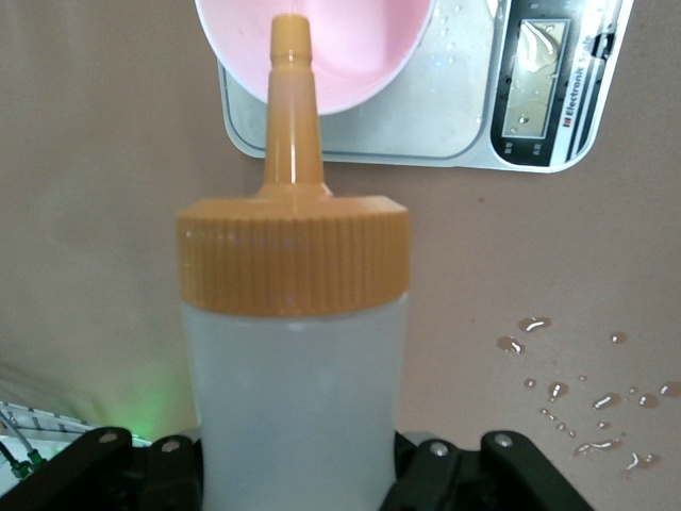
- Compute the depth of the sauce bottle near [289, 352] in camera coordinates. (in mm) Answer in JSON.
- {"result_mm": 71}
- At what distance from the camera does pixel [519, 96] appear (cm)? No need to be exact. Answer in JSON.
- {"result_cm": 21}
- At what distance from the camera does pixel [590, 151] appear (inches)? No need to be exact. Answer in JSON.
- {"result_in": 9}
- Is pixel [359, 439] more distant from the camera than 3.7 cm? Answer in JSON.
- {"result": true}
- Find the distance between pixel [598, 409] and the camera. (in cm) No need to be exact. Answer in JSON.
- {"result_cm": 30}
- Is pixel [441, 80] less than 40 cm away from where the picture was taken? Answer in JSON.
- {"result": true}
